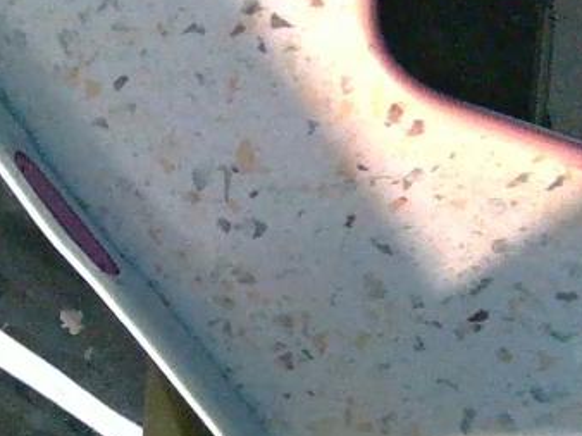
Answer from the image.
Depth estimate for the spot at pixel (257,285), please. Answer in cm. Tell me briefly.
9.2 centimeters or so.
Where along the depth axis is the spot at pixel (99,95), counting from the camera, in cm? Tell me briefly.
9.0 centimeters, roughly.
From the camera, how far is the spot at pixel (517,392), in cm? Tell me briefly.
About 9.1 centimeters from the camera.
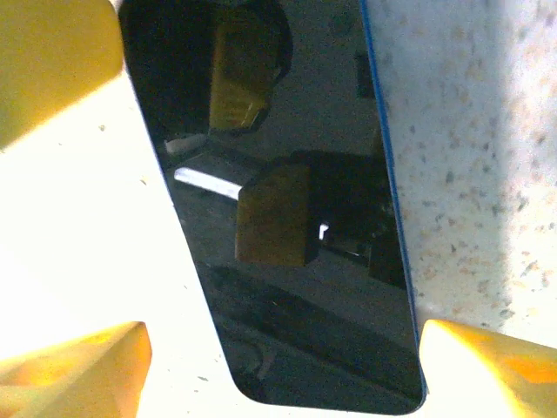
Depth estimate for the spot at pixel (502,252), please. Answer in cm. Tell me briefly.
9.4 centimeters or so.
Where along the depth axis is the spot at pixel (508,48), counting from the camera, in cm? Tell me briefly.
8.0 centimeters, roughly.
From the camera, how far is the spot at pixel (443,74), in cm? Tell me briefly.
About 8.5 centimeters from the camera.
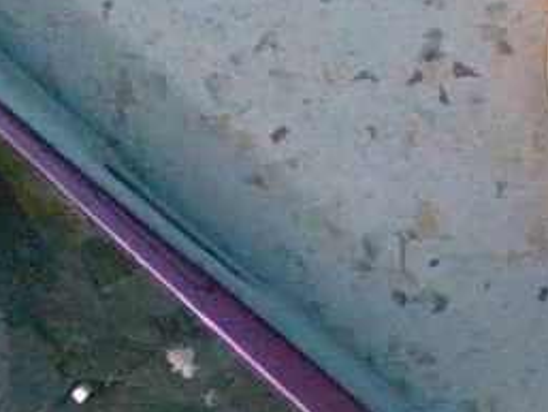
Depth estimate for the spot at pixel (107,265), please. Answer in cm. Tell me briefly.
10.3 centimeters or so.
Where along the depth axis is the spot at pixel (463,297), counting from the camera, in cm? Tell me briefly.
9.5 centimeters, roughly.
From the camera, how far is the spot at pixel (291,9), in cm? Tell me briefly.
About 9.7 centimeters from the camera.
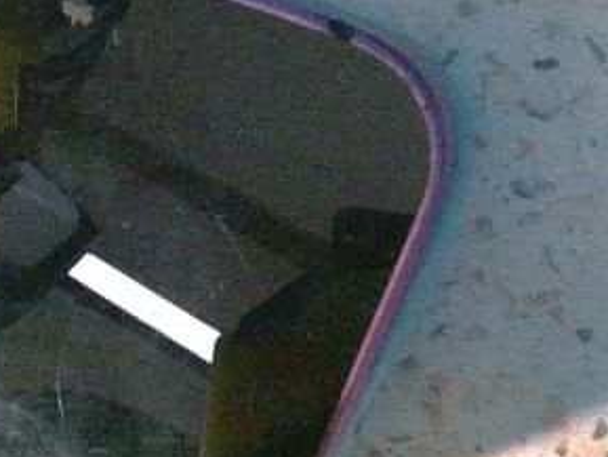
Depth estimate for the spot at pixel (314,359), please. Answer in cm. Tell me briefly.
9.5 centimeters or so.
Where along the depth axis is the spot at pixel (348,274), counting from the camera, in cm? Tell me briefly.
9.3 centimeters, roughly.
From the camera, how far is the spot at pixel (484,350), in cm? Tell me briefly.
About 9.5 centimeters from the camera.
